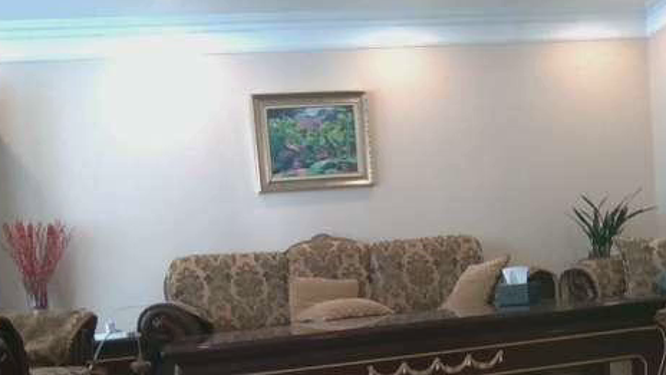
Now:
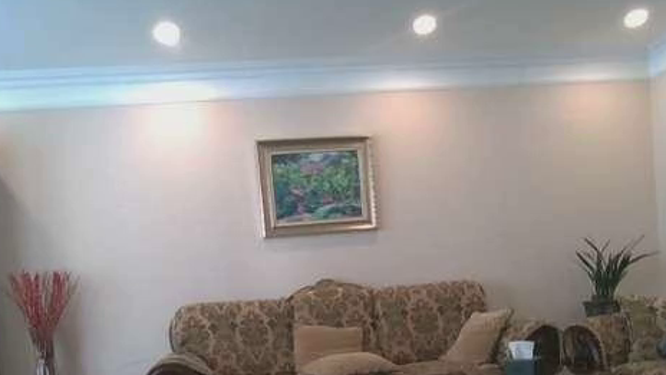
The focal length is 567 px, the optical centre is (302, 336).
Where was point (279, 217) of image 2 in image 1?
[274, 172]
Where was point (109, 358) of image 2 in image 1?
[104, 311]
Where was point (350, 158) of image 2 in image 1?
[346, 114]
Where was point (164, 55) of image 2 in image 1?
[158, 6]
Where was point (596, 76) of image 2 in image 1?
[593, 34]
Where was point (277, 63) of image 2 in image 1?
[273, 17]
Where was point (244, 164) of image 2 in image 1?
[239, 118]
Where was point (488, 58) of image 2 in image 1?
[485, 14]
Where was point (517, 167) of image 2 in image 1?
[514, 124]
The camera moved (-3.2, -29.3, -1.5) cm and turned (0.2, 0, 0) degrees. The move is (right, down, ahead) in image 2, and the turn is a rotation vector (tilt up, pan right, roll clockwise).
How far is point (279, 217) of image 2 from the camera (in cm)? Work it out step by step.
Same point in image 1: (274, 172)
Lens distortion: small
Corrected for the turn = (274, 172) rotated by (-0.2, 0, 0) degrees = (274, 174)
Shift in y = 174 - 217 = -43 px
Pixels from centre = 174 - 336 = -162 px
Depth = (focal length × move down - pixels from centre × move ahead) / shift = (567 × (-29.3) - (-162) × (-1.5)) / (-43) = (-16613.1 - 243) / (-43) = -16856.1 / (-43) = 392.0 cm
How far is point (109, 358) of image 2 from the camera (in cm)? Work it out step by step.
Same point in image 1: (104, 311)
Lens distortion: small
Corrected for the turn = (104, 311) rotated by (-0.2, 0, 0) degrees = (104, 313)
Shift in y = 313 - 358 = -45 px
Pixels from centre = 313 - 336 = -23 px
Depth = (focal length × move down - pixels from centre × move ahead) / shift = (567 × (-29.3) - (-23) × (-1.5)) / (-45) = (-16613.1 - 34.5) / (-45) = -16647.6 / (-45) = 369.9 cm
